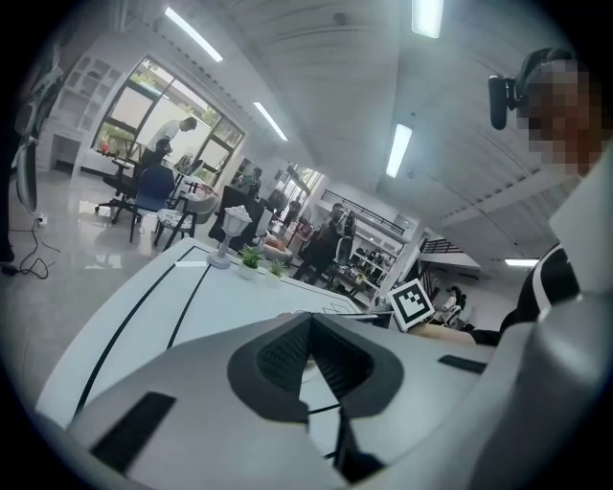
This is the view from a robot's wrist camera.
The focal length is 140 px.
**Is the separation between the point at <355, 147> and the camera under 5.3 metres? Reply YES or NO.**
YES

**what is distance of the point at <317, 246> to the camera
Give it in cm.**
229.2 centimetres

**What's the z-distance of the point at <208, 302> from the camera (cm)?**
25.3 centimetres

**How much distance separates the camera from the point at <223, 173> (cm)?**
378.4 centimetres

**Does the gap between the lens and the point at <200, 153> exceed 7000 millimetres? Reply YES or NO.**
NO

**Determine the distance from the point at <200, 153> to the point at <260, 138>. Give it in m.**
1.904 metres

